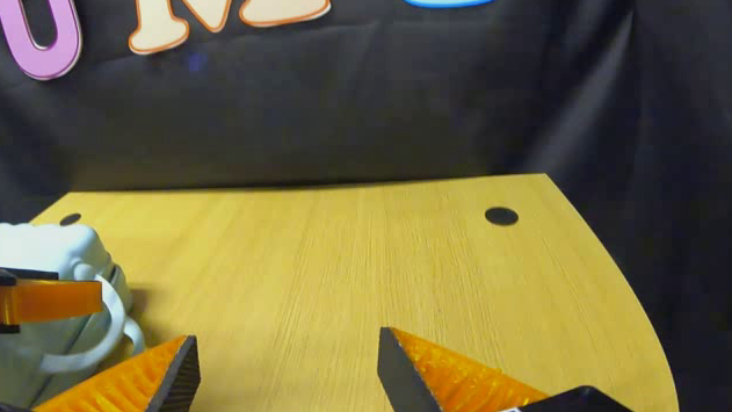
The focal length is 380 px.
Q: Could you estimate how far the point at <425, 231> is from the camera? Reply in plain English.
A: Approximately 23.4 in.
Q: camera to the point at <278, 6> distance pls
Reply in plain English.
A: 21.7 in, roughly.
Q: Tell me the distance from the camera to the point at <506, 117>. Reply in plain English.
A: It's about 27.8 in away.
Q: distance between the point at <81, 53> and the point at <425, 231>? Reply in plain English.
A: Just about 29.6 in.
